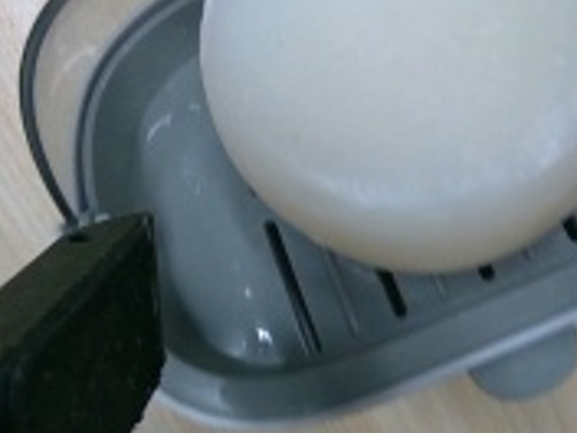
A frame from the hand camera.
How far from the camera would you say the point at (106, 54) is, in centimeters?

15.8cm

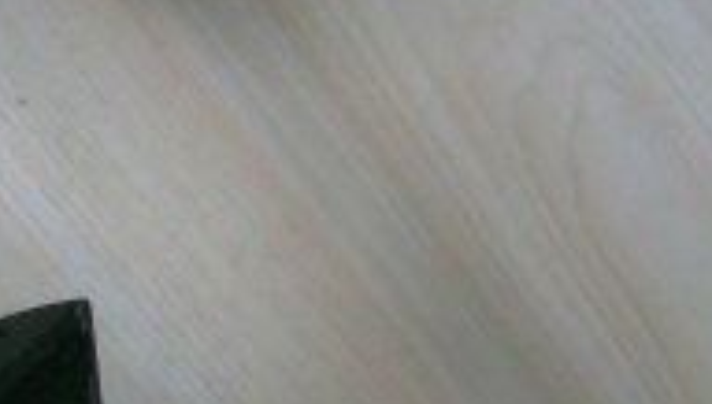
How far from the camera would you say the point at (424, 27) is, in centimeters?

18.4cm

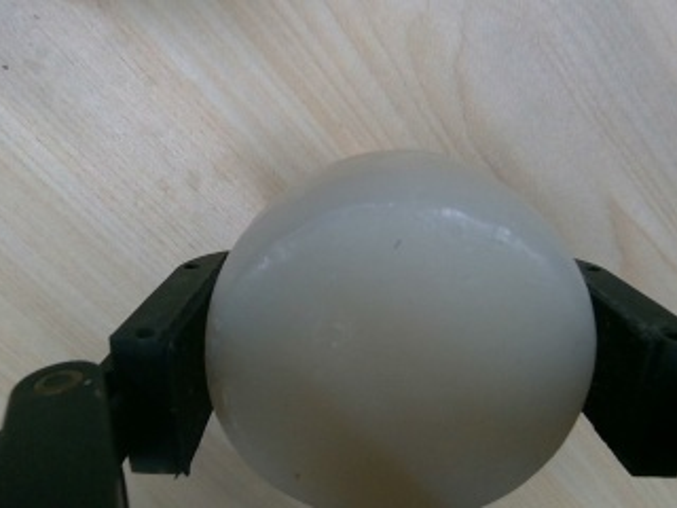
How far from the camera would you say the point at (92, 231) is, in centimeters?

14.0cm

